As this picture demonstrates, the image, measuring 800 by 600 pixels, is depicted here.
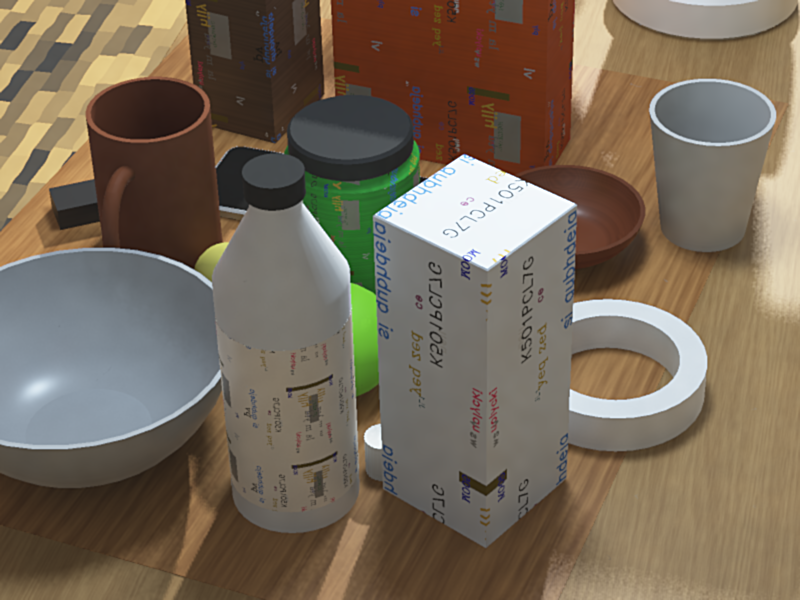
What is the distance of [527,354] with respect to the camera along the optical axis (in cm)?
100.4

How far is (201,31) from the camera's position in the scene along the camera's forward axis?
52.62 inches

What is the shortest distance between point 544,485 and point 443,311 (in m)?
0.14

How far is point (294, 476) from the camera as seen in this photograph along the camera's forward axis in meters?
1.04

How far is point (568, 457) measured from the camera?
110.7 centimetres

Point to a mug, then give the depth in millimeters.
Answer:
[155, 174], 1173 millimeters

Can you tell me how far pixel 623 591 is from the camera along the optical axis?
1.03 meters

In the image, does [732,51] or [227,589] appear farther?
[732,51]

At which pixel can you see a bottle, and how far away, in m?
(286, 357), 0.992 m

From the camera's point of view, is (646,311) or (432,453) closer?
(432,453)

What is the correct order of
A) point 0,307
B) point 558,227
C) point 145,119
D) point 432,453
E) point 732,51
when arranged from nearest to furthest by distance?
point 558,227
point 432,453
point 0,307
point 145,119
point 732,51

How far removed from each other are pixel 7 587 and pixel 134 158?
26.7 cm

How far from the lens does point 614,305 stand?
117.5 centimetres

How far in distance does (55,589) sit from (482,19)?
1.494 feet

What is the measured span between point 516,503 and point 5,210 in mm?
1521

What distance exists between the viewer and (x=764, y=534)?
1057 millimetres

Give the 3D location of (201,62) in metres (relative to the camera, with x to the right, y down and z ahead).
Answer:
(-0.133, -0.159, 1.352)

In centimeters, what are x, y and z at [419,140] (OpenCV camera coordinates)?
(1.3, -10.5, 133.5)

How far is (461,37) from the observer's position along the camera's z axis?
1275 mm
